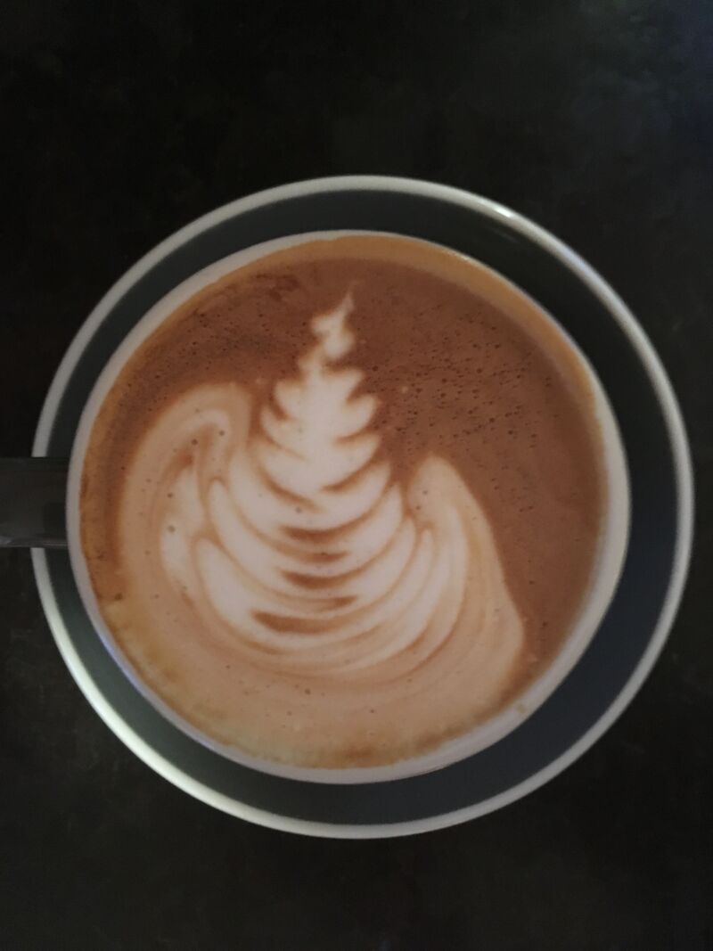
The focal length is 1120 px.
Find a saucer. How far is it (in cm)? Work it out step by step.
Pixel: (642, 561)
Edges: (381, 832), (432, 185)
Apparent span = sqrt((432 - 381)^2 + (832 - 185)^2) = 649 px
True span ≈ 14.2 cm
Distance = focal length * true span / apparent span = 1120 * 14.2 / 649 = 24.5 cm
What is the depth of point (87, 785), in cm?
28.0
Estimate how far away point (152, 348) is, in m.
0.237
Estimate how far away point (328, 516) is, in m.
0.235
